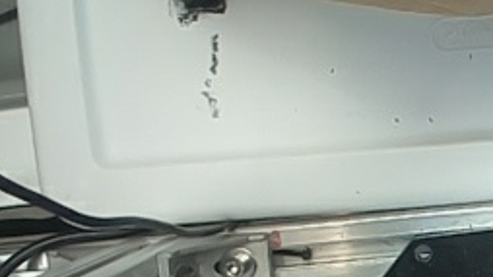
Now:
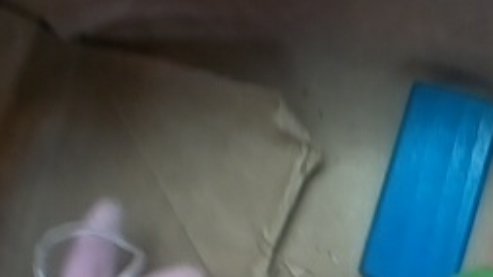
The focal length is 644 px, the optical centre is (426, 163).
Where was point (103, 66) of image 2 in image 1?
out of view
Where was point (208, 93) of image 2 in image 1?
out of view
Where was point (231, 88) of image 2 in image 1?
out of view
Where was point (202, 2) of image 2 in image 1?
out of view
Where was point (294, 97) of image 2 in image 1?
out of view
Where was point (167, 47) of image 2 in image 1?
out of view
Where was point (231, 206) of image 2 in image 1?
out of view
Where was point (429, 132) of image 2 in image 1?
out of view
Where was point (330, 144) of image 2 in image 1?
out of view
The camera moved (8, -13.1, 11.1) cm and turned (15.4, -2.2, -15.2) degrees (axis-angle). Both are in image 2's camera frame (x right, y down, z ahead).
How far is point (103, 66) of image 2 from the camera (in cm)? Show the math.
In image 1: out of view, so can't triangulate
Estimated depth ~ 21.9 cm
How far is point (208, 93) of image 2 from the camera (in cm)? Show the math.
In image 1: out of view, so can't triangulate
Estimated depth ~ 21.6 cm
